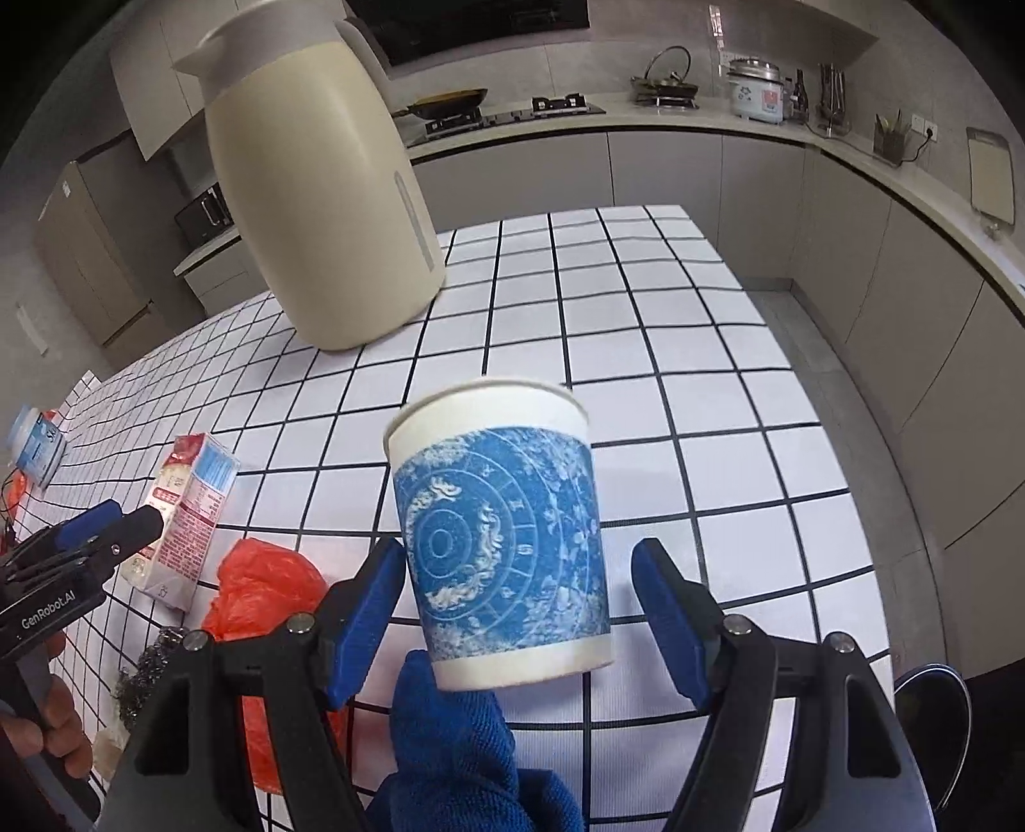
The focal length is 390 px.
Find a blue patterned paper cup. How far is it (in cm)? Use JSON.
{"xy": [503, 544], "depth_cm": 9.4}
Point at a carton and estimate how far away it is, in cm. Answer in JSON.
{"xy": [186, 519], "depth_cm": 16.8}
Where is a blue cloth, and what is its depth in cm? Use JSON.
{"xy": [461, 756], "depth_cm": 8.9}
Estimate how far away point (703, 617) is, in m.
0.075
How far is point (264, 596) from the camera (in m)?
0.112
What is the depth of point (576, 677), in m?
0.118
